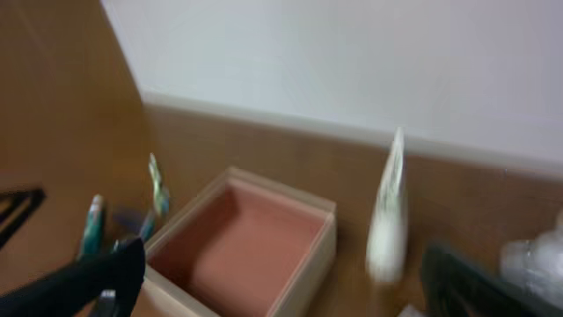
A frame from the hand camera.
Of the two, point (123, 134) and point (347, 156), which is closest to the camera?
Point (347, 156)
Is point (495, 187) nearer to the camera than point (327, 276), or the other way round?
Point (327, 276)
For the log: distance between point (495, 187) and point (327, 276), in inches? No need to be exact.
Roughly 13 inches
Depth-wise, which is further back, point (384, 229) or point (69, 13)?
Point (69, 13)
